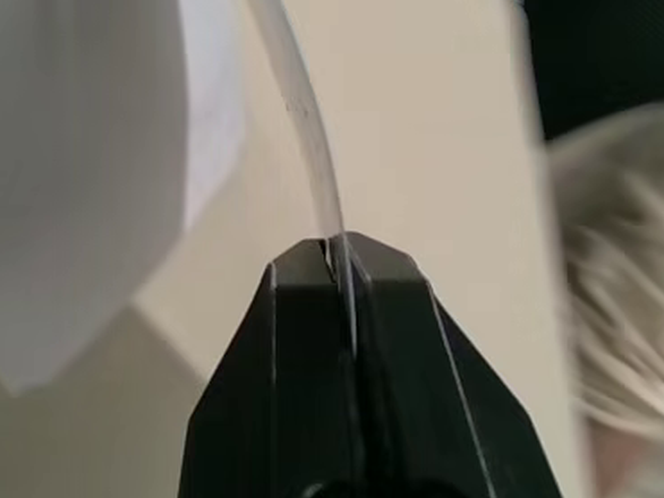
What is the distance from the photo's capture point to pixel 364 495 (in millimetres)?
66

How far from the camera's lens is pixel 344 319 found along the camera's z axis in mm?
76

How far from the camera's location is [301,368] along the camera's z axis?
0.223 ft

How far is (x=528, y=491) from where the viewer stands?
0.06 m

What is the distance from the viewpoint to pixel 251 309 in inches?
3.06

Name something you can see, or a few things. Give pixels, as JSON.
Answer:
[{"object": "thin clear pull strip", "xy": [289, 67]}]

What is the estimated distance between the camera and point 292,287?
0.08m
